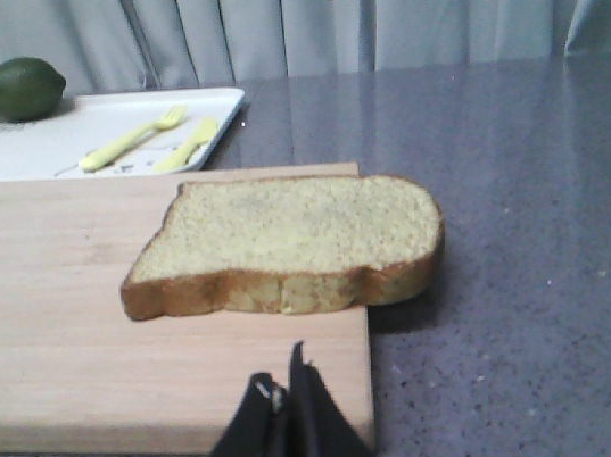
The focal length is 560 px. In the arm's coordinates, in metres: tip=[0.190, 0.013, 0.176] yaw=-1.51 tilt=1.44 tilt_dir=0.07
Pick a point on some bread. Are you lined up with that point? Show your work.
Bread: at (313, 243)
Spot straight below the gripper: below the picture
Gap right in the picture ≈ 0.010 m
Gap up in the picture ≈ 0.144 m
Picture right, in the arm's axes = (cos(yaw), sin(yaw)) = (cos(-1.51), sin(-1.51)) = (0.061, -0.998)
Picture up, in the arm's axes = (-sin(yaw), cos(yaw)) = (0.998, 0.061)
Move = gap right × picture right + gap up × picture up = 0.010 × (0.061, -0.998) + 0.144 × (0.998, 0.061) = (0.144, -0.001) m
Target = tip + move = (0.190, 0.013) + (0.144, -0.001) = (0.334, 0.012) m
Length of the move = √(0.144² + (-0.001)²) = 0.144 m
Lined up (within 0.02 m)? 0.144 ≥ 0.02, so no
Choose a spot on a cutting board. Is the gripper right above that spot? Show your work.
Cutting board: at (34, 364)
Spot straight below the gripper: below the picture
Gap right in the picture ≈ -0.108 m
Gap up in the picture ≈ 0.094 m
Picture right, in the arm's axes = (cos(yaw), sin(yaw)) = (cos(-1.51), sin(-1.51)) = (0.061, -0.998)
Picture up, in the arm's axes = (-sin(yaw), cos(yaw)) = (0.998, 0.061)
Move = gap right × picture right + gap up × picture up = -0.108 × (0.061, -0.998) + 0.094 × (0.998, 0.061) = (0.087, 0.114) m
Target = tip + move = (0.190, 0.013) + (0.087, 0.114) = (0.277, 0.127) m
Length of the move = √(0.087² + 0.114²) = 0.143 m
Lined up (within 0.02 m)? 0.143 ≥ 0.02, so no
